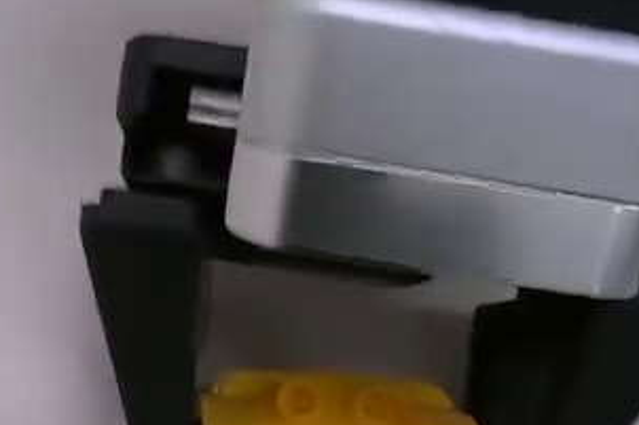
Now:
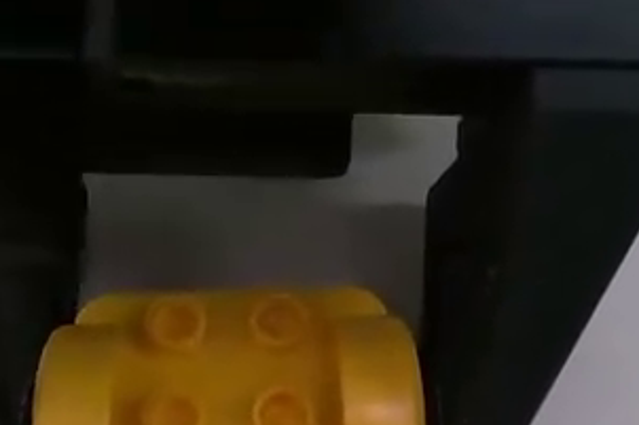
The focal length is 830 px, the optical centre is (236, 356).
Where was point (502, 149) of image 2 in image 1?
[577, 313]
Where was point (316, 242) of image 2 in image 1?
[382, 332]
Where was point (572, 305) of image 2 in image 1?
out of view
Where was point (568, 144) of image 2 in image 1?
[628, 323]
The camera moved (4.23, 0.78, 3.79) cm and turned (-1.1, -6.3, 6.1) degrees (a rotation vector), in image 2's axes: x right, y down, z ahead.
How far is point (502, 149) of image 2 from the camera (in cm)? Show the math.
In image 1: (577, 313)
Lens distortion: small
Corrected for the turn = (577, 313) rotated by (1.1, 6.3, -6.1) degrees = (682, 251)
Disparity in x = 682 − 502 = 180 px
Pixels from centre = 682 − 236 = 446 px
Depth = (focal length × move right − pixels from centre × move ahead) / disparity = (830 × 4.23 − 446 × 3.79) / 180 = (3510.9 − 1690.34) / 180 = 1820.56 / 180 = 10.1 cm
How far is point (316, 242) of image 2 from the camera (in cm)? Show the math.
In image 1: (382, 332)
Lens distortion: small
Corrected for the turn = (382, 332) rotated by (1.1, 6.3, -6.1) degrees = (474, 294)
Disparity in x = 474 − 316 = 158 px
Pixels from centre = 474 − 236 = 238 px
Depth = (focal length × move right − pixels from centre × move ahead) / disparity = (830 × 4.23 − 238 × 3.79) / 158 = (3510.9 − 902.02) / 158 = 2608.88 / 158 = 16.5 cm
